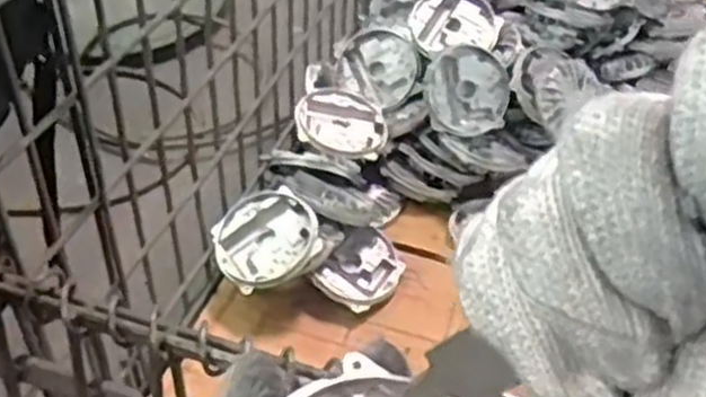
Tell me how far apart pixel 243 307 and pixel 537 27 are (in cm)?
52.6

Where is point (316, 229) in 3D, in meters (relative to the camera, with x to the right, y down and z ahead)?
(-0.038, 0.033, 0.922)

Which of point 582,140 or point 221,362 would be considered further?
point 221,362

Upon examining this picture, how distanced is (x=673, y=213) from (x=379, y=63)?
0.977m

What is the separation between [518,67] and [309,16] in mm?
273

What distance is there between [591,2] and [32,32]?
2.650ft

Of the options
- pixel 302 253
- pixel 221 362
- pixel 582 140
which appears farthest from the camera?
pixel 302 253

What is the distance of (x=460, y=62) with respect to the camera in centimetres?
106.2

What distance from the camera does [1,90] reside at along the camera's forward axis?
0.556m

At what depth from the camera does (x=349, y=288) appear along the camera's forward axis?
935 mm

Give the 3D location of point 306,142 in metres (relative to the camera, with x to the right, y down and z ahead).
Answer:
(-0.054, -0.065, 1.023)

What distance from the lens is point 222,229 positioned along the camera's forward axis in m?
0.940

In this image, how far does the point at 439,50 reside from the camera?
1.097 meters

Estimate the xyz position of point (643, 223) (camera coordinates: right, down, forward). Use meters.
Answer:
(0.063, 0.006, 0.188)

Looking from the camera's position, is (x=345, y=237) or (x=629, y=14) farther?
(x=629, y=14)

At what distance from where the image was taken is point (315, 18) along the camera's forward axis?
44.55 inches

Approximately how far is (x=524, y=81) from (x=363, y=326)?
366 mm

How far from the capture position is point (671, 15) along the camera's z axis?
3.925ft

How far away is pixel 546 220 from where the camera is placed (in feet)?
0.655

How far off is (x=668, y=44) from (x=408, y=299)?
54.2 centimetres

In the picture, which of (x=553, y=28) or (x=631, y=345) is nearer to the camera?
(x=631, y=345)

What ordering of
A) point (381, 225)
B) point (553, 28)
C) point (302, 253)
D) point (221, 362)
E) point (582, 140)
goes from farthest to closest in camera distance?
point (553, 28) > point (381, 225) > point (302, 253) > point (221, 362) > point (582, 140)

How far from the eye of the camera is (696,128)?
183 mm
